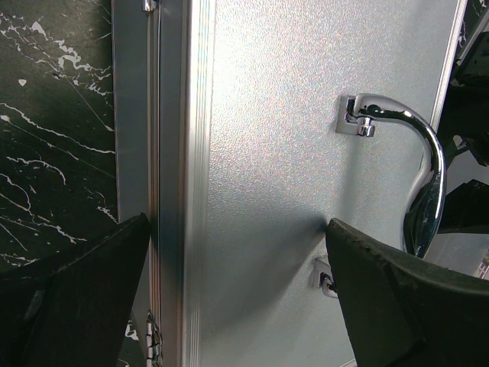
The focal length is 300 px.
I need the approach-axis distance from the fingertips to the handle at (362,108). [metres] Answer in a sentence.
To be level with the handle at (362,108), the gripper must still advance 0.030 m.
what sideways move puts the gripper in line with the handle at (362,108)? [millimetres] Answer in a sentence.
For the fingers to line up with the handle at (362,108), the hand should shift 56 mm right.
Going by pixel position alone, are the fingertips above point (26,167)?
No.
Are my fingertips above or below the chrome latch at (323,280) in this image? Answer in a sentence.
The fingertips appear above the chrome latch at (323,280) in the image.
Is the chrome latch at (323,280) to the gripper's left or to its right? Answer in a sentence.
The side of the gripper that the chrome latch at (323,280) is on is the right.
